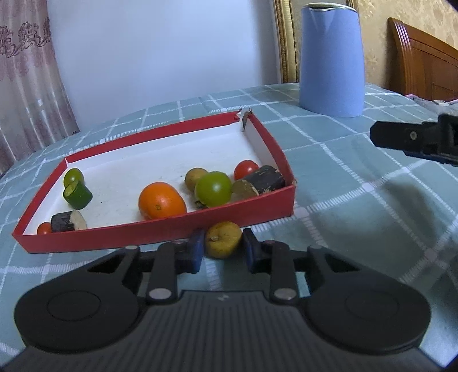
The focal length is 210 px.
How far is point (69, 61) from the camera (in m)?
0.822
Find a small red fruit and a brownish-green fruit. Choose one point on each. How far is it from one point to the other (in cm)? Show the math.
Small red fruit: at (245, 167), depth ~ 20.3 cm
Brownish-green fruit: at (193, 176), depth ~ 20.7 cm
Difference in the image plane ~ 5.1 cm
Depth difference = 20.7 - 20.3 = 0.4 cm
Distance = sqrt(difference in the image plane**2 + depth difference**2) = sqrt(5.1**2 + 0.4**2) = 5.1 cm
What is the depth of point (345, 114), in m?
0.346
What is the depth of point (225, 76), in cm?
92.9
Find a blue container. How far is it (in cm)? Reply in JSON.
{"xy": [331, 85], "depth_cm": 32.8}
